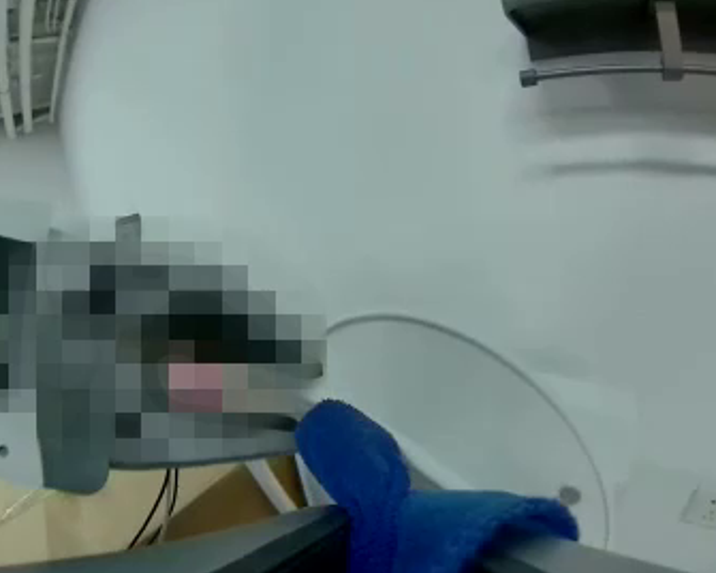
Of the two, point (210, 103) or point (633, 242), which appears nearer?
point (633, 242)

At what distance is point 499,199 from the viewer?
404 mm

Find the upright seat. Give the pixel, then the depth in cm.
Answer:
[454,428], 21.2 cm

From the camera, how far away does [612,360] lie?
34.7 cm

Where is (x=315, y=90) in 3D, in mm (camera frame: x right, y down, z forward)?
(-78, -344, 545)

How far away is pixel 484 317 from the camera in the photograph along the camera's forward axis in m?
0.461

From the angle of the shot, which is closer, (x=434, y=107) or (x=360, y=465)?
(x=360, y=465)

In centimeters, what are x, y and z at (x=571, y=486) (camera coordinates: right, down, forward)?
(13.4, 12.1, 15.1)

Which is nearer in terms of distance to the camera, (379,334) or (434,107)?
(379,334)

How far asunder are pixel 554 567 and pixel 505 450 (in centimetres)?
15.5

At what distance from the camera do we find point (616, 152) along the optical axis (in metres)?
0.298

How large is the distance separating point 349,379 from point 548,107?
0.381 m

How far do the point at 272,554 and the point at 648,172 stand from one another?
1.480 feet

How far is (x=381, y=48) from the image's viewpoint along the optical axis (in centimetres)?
44.5

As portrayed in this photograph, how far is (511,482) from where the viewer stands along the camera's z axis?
0.182 m

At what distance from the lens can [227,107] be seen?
0.717 m

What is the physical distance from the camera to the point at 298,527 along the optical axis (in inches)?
3.06

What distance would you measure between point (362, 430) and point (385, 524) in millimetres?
33
